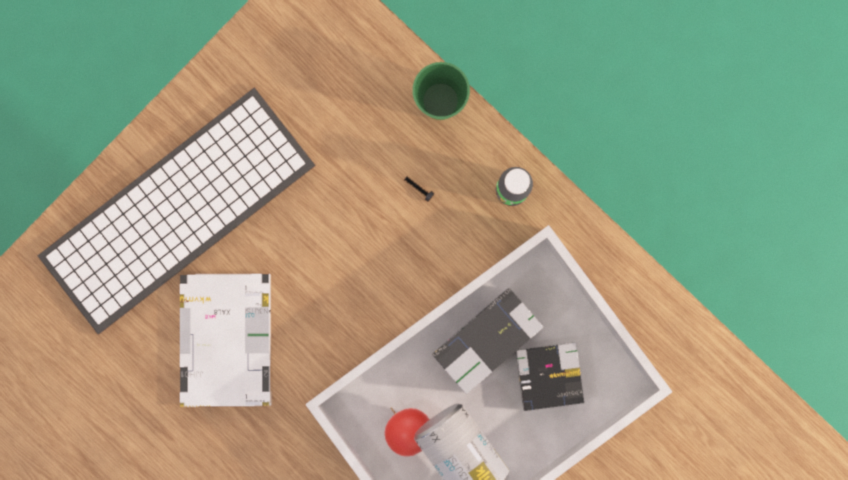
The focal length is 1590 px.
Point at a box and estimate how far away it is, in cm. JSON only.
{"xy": [549, 376], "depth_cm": 204.2}
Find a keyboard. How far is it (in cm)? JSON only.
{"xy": [176, 210], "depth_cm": 207.3}
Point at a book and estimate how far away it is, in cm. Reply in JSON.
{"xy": [225, 340], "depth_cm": 206.3}
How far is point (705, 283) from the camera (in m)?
2.73
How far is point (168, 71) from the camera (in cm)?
275.1
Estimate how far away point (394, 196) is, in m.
2.09
